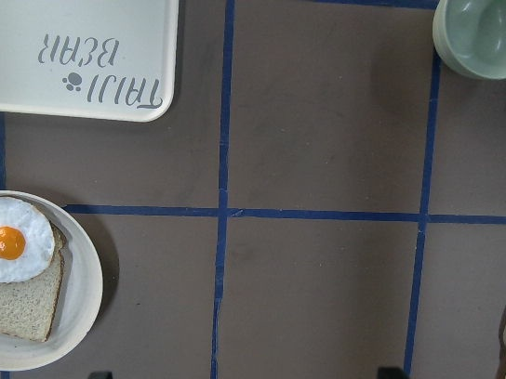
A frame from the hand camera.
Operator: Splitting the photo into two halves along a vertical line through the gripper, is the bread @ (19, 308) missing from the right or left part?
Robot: Right.
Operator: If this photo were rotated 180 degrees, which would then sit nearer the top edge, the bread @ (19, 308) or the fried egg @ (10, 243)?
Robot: The bread.
